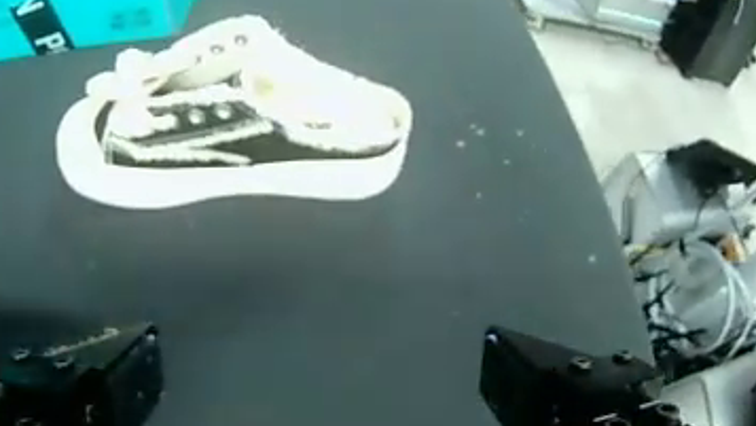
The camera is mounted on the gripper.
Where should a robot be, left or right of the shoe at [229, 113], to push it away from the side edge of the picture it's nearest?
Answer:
Left
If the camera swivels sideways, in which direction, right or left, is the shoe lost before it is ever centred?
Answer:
Right
